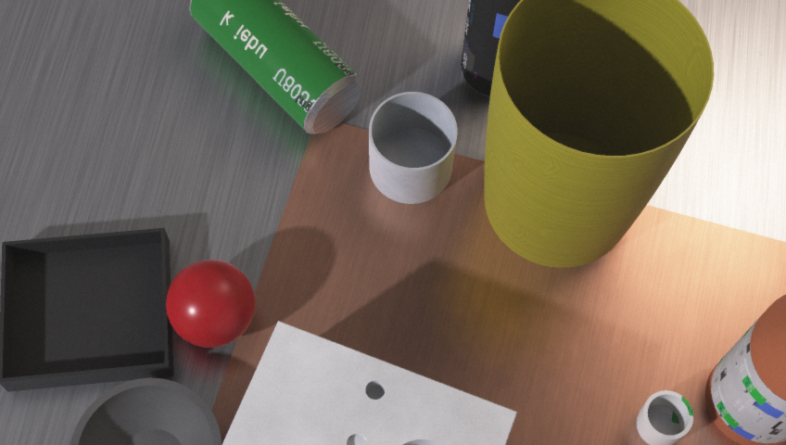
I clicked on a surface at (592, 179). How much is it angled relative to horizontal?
89 degrees.

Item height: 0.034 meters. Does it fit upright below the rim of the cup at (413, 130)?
Yes.

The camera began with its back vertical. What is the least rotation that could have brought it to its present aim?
66 degrees.

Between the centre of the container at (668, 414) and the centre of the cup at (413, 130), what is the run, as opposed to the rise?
0.244 meters.

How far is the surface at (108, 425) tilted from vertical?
43 degrees.

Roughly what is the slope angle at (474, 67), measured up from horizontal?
90 degrees.

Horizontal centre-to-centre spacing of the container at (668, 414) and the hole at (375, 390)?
0.184 meters.

